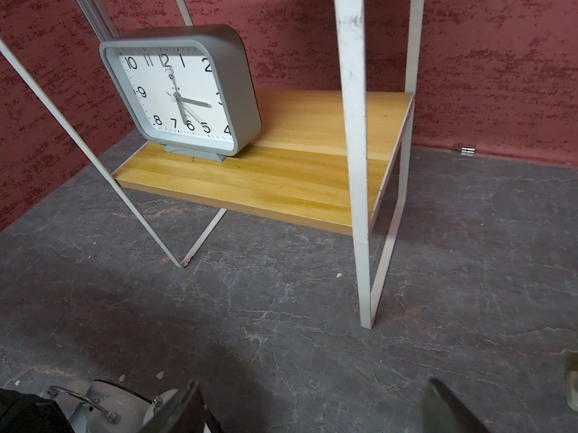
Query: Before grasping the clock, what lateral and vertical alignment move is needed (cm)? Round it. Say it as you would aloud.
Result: Left twelve centimetres, up nine centimetres.
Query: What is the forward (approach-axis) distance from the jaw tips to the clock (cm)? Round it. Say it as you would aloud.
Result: Twenty-four centimetres.
